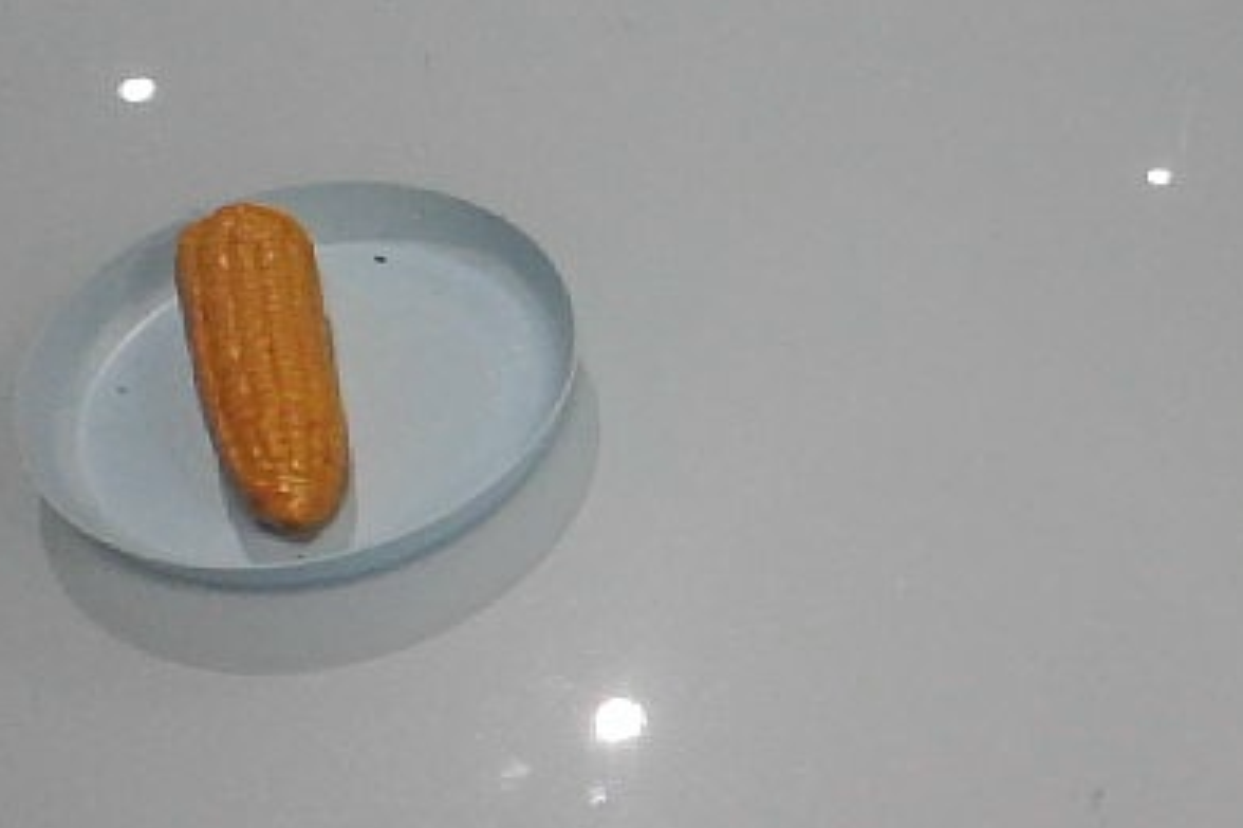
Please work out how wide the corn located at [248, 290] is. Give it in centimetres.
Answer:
4.1 cm
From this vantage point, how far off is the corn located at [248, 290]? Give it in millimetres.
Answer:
508 mm
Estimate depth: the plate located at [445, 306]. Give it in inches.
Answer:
22.2 in
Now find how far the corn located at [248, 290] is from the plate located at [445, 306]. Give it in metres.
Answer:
0.076 m
